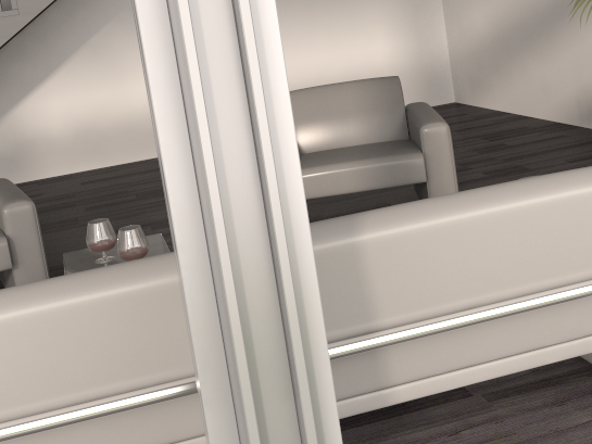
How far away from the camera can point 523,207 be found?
233 centimetres

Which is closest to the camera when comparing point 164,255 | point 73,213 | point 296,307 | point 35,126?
point 296,307

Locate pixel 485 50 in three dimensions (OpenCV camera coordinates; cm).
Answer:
(161, -145, 806)

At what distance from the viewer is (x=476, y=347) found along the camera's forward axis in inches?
98.5

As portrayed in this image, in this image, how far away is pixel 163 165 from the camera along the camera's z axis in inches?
66.7

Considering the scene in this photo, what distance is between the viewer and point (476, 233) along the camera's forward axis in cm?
233

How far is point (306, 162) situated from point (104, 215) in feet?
6.67

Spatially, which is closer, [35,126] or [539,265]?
[539,265]

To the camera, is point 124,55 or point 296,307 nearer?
point 296,307

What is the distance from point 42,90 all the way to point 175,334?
623 centimetres

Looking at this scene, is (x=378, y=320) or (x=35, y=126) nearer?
(x=378, y=320)

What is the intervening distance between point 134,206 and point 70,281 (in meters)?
4.34

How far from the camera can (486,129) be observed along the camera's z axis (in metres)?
7.27

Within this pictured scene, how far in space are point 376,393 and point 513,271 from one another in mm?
459

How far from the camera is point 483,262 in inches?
93.6

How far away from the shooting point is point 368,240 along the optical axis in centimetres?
225

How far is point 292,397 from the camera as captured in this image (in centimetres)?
175

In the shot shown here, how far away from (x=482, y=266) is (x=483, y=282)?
5 cm

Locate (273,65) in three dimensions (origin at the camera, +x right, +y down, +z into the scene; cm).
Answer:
(-4, -27, 163)

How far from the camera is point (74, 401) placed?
7.33ft

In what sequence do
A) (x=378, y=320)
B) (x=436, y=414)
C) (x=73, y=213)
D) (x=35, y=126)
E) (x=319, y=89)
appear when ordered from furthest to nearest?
(x=35, y=126) → (x=73, y=213) → (x=319, y=89) → (x=436, y=414) → (x=378, y=320)

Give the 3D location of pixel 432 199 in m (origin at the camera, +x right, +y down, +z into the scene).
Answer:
(0.33, -0.06, 2.34)

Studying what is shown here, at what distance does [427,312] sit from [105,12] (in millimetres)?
6255
